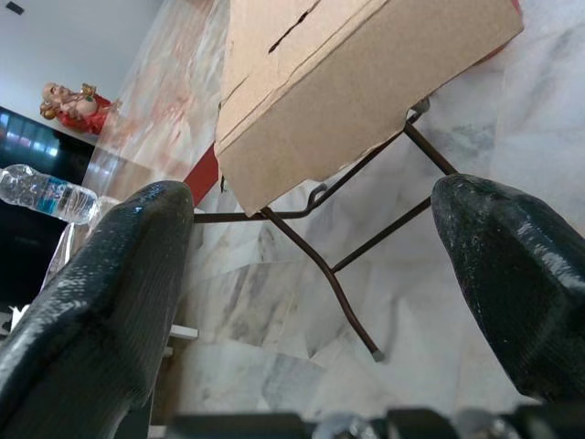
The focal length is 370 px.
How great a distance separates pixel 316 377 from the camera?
40.97 inches

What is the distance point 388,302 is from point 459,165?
0.39 meters

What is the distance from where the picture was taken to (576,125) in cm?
75.2

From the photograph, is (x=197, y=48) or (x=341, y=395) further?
(x=341, y=395)

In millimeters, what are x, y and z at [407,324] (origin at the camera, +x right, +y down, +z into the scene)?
(276, 265, 875)

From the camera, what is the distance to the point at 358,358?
0.95 metres

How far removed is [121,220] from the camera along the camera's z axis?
0.07m

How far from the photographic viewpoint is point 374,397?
87.4cm

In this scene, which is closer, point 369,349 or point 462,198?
point 462,198

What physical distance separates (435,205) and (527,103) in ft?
3.03

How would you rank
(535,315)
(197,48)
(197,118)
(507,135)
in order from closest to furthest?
(535,315)
(197,118)
(197,48)
(507,135)

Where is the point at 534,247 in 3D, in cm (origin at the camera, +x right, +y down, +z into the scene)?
(4.1, 0.6, 6.1)

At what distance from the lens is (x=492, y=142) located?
866 mm

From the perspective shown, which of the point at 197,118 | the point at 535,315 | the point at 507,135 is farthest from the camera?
the point at 507,135

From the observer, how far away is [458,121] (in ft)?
3.13

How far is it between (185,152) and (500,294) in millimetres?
245

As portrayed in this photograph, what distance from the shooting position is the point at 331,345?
103.6cm

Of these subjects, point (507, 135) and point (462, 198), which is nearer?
point (462, 198)

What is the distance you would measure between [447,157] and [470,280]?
0.95 m

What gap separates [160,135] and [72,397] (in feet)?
1.09

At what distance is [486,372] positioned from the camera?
71.5 centimetres

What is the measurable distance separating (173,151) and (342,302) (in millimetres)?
680

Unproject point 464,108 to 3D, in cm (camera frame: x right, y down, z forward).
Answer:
(45.1, -27.3, 95.3)
